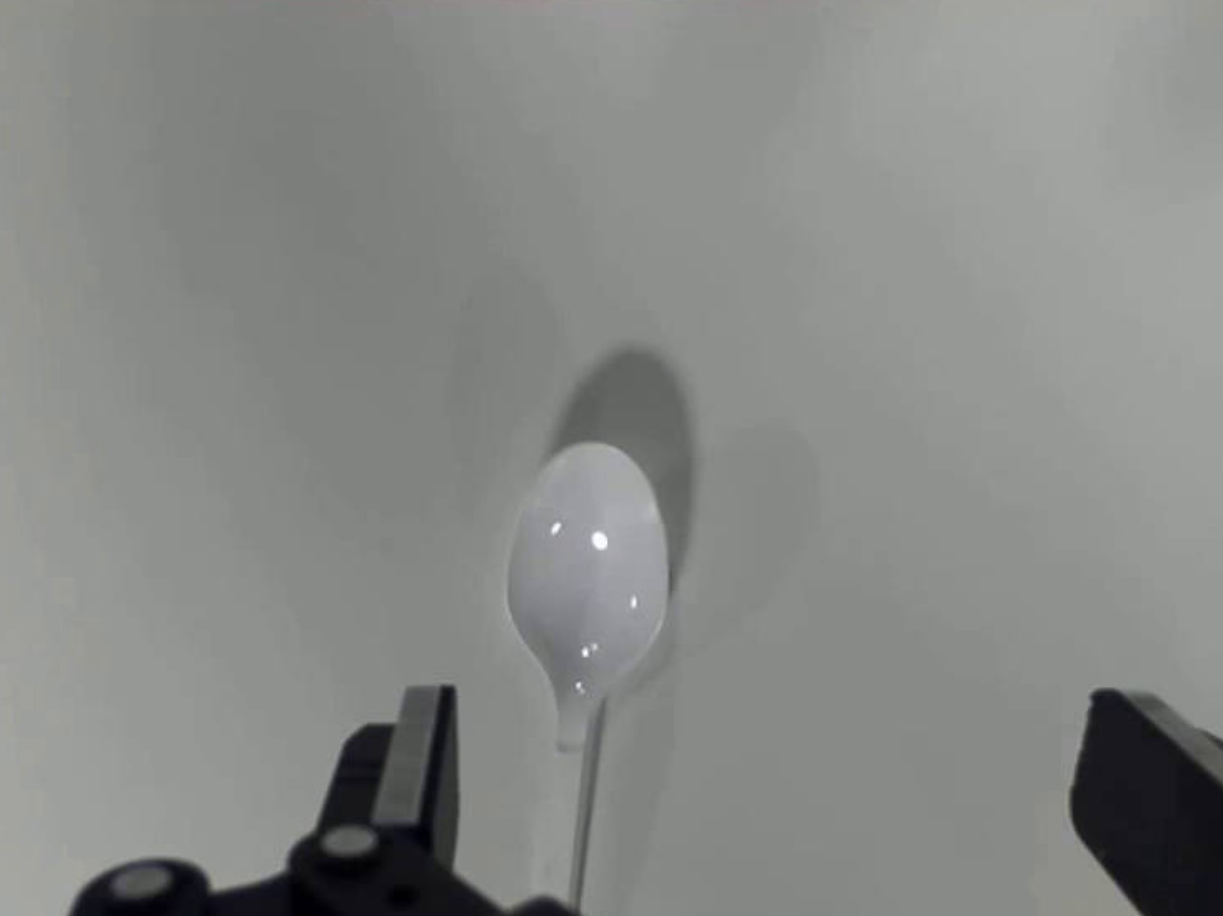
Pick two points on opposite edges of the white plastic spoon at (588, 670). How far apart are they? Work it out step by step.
Real size: about 9.3 cm
Edge pixels: (588, 442), (588, 843)
Size in the image = 843 - 442 = 401 px
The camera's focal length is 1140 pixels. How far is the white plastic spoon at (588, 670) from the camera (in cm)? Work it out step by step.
Depth = focal length * real size / size in the image = 1140 * 9.3 / 401 = 26.4 cm
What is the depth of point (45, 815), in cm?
28.0
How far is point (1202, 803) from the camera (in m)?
0.13
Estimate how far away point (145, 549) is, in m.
0.27
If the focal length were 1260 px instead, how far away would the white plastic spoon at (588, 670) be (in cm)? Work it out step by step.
Depth = focal length * real size / size in the image = 1260 * 9.3 / 401 = 29.2 cm
